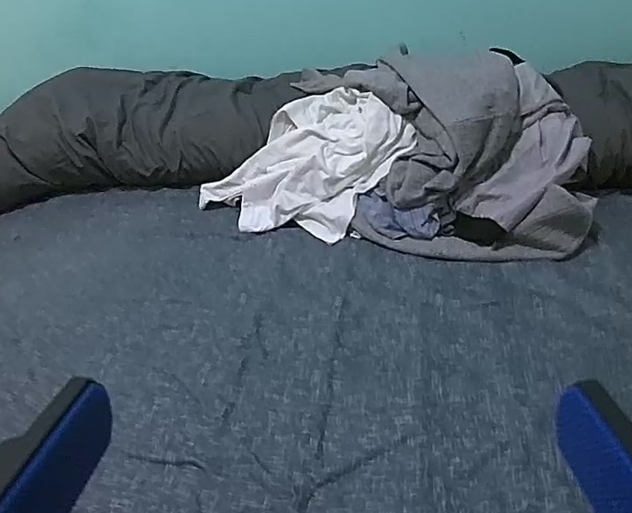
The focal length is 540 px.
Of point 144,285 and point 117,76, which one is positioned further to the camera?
point 117,76

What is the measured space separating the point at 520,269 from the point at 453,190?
16.8 cm

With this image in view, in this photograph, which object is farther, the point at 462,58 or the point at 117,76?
the point at 117,76

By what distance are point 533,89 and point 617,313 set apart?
0.44 metres

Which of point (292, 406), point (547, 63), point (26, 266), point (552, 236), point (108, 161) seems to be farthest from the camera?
point (547, 63)

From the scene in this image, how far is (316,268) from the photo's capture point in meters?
0.82

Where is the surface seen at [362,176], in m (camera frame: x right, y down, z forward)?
(0.080, -0.138, 0.909)

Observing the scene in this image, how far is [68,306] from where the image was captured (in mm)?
765

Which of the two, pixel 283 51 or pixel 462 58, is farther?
pixel 283 51

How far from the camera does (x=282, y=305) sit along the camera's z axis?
74.6 centimetres

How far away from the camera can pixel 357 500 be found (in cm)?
47.2

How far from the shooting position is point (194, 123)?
3.491 ft

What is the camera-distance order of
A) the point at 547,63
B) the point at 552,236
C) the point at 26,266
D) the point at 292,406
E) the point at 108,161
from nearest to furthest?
1. the point at 292,406
2. the point at 552,236
3. the point at 26,266
4. the point at 108,161
5. the point at 547,63

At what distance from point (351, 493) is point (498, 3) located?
113.9 cm

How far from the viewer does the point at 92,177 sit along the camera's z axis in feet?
3.55

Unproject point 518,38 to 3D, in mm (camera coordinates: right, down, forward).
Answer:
(497, -533, 1167)

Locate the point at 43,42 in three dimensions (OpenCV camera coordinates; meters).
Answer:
(-0.808, -0.619, 1.334)

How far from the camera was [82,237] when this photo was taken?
0.95 metres

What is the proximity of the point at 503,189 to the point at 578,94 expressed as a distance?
1.047ft

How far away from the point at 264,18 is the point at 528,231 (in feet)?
2.80

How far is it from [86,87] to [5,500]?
123.9cm

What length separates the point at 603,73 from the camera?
96.6cm

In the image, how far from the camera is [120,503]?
46.9 cm
